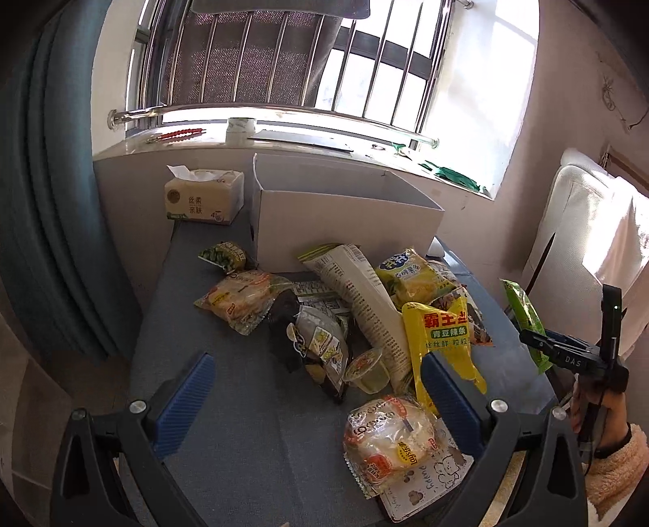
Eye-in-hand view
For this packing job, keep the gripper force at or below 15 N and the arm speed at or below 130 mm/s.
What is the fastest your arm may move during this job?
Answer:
The arm may move at up to 130 mm/s.
what is distance between the bread bun packet located at (239, 296) and the grey bench located at (243, 425)
[m] No need to be exact.
Answer:
0.13
Find the real distance, not the image one, between the long beige bag located at (364, 300) and the tissue pack located at (203, 200). [m] No need to be exact.
Answer:
0.32
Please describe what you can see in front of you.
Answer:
Assorted snack packets, an open white box and a tissue pack sit on a dark grey table by a barred window, with gripper arms in the foreground and a person's hand holding a black device at the right.
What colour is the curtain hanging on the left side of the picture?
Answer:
The curtain is a greyish blue.
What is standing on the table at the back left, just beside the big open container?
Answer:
It is a pack of tissues with one tissue sticking out of the top.
